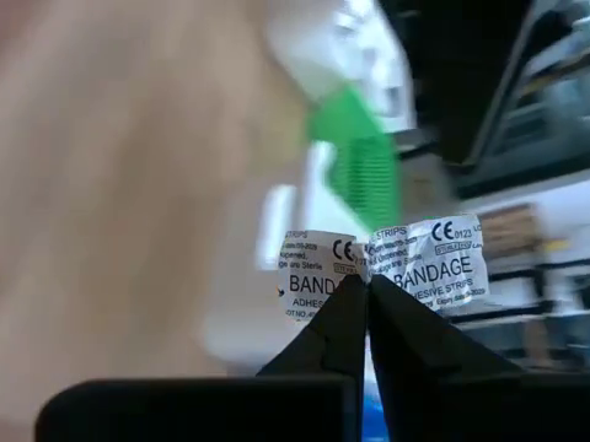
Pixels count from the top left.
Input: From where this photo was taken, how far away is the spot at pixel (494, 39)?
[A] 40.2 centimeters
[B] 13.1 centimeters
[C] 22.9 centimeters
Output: B
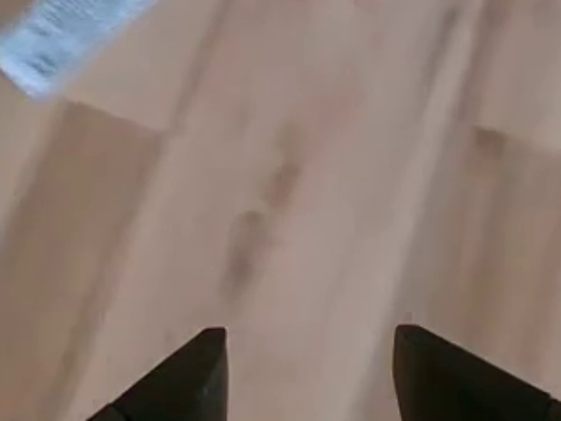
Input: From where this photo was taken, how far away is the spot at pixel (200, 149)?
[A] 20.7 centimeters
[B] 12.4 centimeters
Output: A
